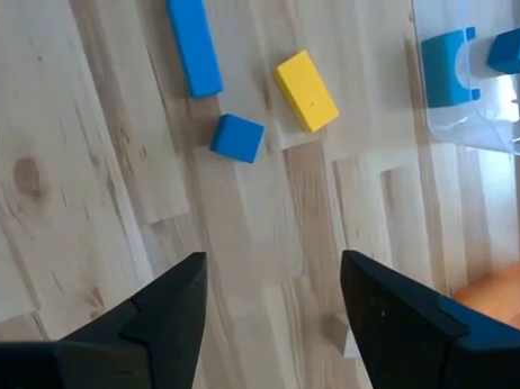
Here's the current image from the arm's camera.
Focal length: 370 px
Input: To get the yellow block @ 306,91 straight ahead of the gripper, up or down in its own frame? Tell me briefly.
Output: It's up.
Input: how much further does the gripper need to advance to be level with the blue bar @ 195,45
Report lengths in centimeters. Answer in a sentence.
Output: The blue bar @ 195,45 lies ahead of the gripper tips, along the gripper axis, by 19.6 centimeters.
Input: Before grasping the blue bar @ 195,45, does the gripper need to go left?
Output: Yes.
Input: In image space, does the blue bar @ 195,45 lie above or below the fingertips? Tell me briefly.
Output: The blue bar @ 195,45 appears above the fingertips in the frame.
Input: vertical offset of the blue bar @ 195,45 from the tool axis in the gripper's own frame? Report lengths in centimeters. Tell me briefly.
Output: Move 7.1 centimeters up.
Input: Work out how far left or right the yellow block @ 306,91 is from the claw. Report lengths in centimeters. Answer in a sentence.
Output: Relative to the jaws, the side-to-side position of the yellow block @ 306,91 is 3.9 centimeters right.
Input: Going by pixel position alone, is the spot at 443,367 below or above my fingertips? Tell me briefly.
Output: The spot at 443,367 appears below the fingertips in the photo.
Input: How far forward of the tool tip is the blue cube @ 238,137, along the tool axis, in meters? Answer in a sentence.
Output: Ignoring sideways offset, the blue cube @ 238,137 is ahead of the fingertips along the tool axis by 0.180 meters.
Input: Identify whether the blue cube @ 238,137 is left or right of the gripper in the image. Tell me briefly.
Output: The blue cube @ 238,137 is positioned to the gripper's left.
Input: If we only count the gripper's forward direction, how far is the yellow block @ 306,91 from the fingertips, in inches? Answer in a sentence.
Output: In the gripper's forward direction, the gap from the tips to the yellow block @ 306,91 measures 8.4 inches.
